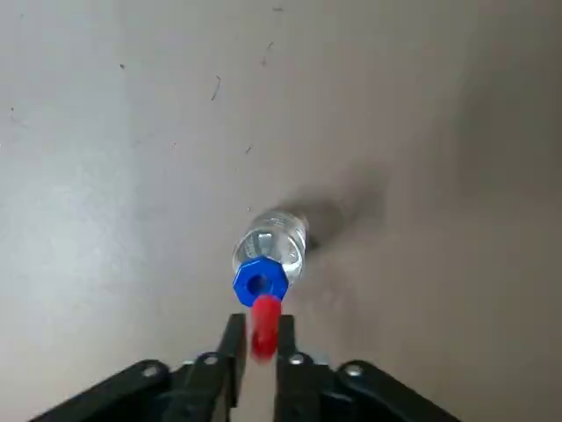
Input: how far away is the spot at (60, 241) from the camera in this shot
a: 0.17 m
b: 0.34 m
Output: b: 0.34 m
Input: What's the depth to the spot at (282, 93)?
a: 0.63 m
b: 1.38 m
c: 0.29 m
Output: c: 0.29 m
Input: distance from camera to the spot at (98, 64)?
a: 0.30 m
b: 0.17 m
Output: a: 0.30 m
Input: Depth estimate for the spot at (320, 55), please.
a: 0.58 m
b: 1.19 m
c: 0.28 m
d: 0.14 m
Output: c: 0.28 m
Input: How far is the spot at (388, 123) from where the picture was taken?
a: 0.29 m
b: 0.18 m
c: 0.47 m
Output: a: 0.29 m
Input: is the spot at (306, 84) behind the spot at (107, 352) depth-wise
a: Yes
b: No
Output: b: No
